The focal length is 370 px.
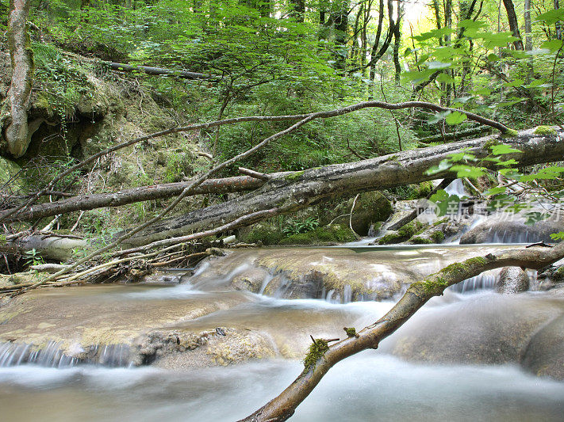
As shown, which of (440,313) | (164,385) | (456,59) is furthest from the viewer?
(440,313)

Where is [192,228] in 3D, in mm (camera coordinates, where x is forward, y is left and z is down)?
(5087, 1245, 242)

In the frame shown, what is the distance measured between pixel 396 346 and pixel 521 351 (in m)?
0.96

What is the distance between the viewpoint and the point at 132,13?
1072cm

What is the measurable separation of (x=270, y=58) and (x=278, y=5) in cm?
274

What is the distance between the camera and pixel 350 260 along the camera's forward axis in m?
5.17

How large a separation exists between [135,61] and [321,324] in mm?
9240

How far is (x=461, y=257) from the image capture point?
16.0 feet

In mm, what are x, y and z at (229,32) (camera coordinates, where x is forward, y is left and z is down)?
(6083, 869, -2958)

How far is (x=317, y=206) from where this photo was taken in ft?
30.7

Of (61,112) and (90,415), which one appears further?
(61,112)

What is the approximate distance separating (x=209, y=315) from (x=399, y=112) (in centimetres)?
796

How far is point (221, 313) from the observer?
167 inches

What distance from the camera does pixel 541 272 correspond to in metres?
3.67

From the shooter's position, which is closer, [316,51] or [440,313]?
[440,313]

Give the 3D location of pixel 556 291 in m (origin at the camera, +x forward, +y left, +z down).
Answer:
(3.70, -2.72, 0.80)

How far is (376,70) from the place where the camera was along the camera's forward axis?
13.9m

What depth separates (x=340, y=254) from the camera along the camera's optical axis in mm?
5713

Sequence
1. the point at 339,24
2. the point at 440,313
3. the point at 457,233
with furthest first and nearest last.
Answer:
the point at 339,24
the point at 457,233
the point at 440,313

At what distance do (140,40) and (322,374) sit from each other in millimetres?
11621

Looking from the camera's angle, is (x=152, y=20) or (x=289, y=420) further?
(x=152, y=20)

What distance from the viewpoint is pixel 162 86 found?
365 inches

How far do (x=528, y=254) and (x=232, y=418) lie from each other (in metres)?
2.33
